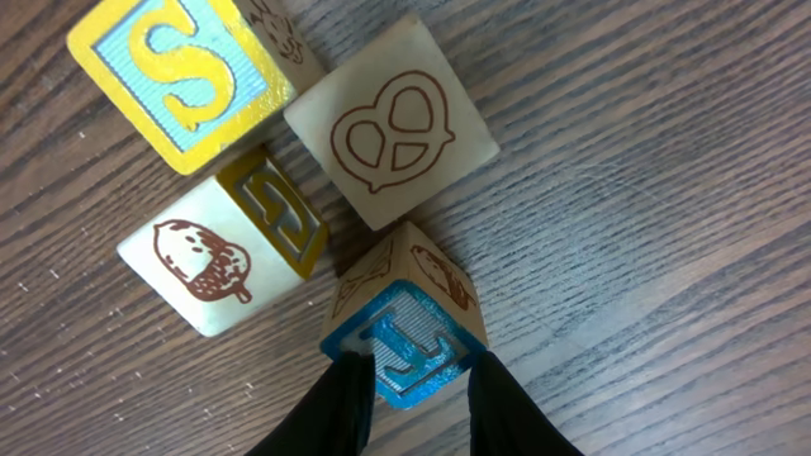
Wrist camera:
On screen, must the white acorn cube at (202,259) move down or up to reach the white pretzel cube at (394,139)? up
Where is the blue cube at (406,336) vertically in the frame compared to the white acorn cube at (202,259), up or down? down
In image coordinates, is the white acorn cube at (202,259) located right or left of the blue cube at (406,336)? left
I need the white pretzel cube at (394,139) at the white acorn cube at (202,259). Do I move it left or right in the picture? left
